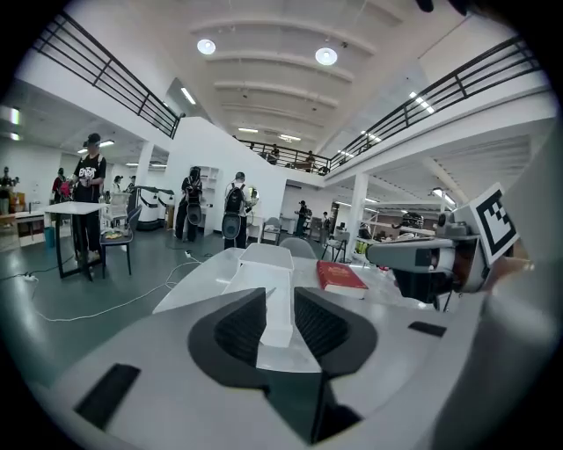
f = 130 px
Point (173, 171) appears at a camera distance of three hundred three centimetres.
The distance from the camera to the box @ (266, 259) is forty-eight centimetres.
In camera coordinates, point (260, 272) has a depth of forty-five centimetres.
The depth gap between point (218, 156) and the farther point (276, 115) is one hundred eighty-eight centimetres.
Measured from the camera, point (211, 186) is three hundred twenty-seven centimetres away.
From where the picture was taken, point (310, 108) is about four hundred forty centimetres away.
From where the picture was taken, point (274, 239) is about three hundred seventy-nine centimetres away.
